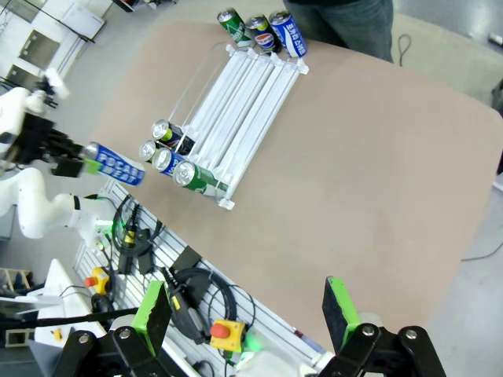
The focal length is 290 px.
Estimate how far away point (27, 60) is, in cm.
279.2
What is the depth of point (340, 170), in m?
0.55
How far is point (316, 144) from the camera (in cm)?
58.0
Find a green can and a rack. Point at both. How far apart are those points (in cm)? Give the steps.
Green can: at (192, 177), depth: about 52.2 cm
Rack: at (231, 115), depth: about 68.0 cm
Offset in the image plane: about 17.2 cm
Depth offset = 68.0 - 52.2 = 15.8 cm
Straight-line distance = sqrt(offset in the image plane^2 + depth offset^2) = sqrt(17.2^2 + 15.8^2) = 23.4 cm
